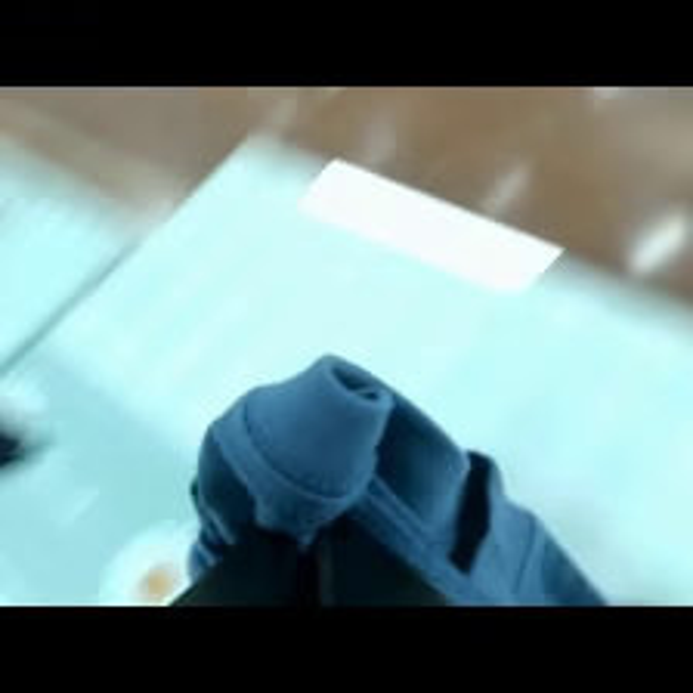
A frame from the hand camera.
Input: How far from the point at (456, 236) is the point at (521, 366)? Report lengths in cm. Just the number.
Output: 18
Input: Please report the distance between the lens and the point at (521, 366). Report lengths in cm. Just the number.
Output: 65
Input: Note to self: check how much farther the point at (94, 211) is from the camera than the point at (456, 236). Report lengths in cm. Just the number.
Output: 23
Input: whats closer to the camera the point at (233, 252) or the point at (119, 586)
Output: point at (119, 586)
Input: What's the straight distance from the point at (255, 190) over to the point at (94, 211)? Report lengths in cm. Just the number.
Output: 24
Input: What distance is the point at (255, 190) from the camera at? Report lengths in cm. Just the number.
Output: 90
